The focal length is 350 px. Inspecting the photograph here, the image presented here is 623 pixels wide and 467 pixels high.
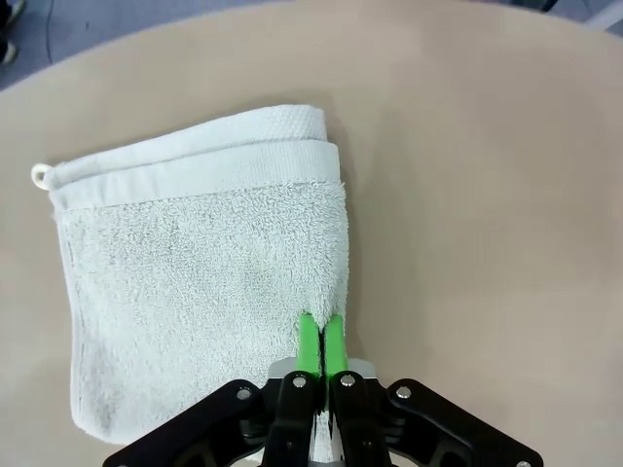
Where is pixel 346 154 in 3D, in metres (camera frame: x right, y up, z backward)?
(0.016, 0.043, -0.172)

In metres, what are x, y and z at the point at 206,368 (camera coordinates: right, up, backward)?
(-0.052, -0.063, -0.159)

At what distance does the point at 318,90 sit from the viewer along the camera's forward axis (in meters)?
0.170

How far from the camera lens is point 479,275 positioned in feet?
0.566

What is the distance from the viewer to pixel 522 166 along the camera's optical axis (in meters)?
0.163

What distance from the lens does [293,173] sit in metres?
0.140

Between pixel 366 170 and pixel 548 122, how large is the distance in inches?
4.32

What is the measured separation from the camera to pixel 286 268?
0.477 ft

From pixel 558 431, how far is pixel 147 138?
0.330m

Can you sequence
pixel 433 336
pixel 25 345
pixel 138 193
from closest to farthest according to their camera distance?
pixel 138 193, pixel 433 336, pixel 25 345

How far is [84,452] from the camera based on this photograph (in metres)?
0.224

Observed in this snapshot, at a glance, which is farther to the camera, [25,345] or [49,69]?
[25,345]

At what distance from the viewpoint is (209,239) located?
152 mm

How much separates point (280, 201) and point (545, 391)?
20.0 cm

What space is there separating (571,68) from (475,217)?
0.380 feet

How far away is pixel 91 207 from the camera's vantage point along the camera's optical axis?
6.32 inches

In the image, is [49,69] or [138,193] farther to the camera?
[49,69]

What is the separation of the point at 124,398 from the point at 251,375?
8.4 centimetres

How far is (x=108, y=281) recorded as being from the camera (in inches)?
6.41

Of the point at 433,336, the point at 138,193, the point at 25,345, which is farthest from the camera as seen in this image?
the point at 25,345

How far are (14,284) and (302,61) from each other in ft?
0.891

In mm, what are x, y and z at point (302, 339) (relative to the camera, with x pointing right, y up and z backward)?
(-4, -37, -127)
